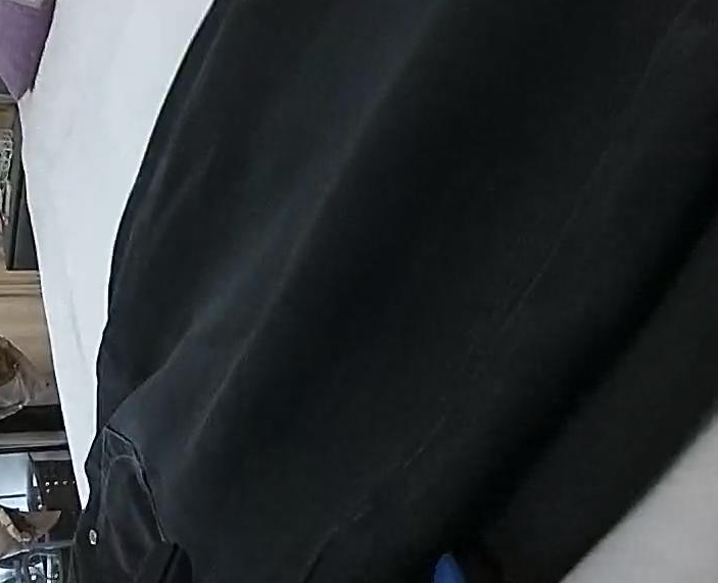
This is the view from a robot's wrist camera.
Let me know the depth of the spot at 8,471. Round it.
Around 1.62 meters.
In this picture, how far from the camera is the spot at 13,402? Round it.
Around 1.43 meters.
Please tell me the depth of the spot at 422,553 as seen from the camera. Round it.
Around 0.12 meters.
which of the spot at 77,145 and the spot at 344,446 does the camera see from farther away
The spot at 77,145.
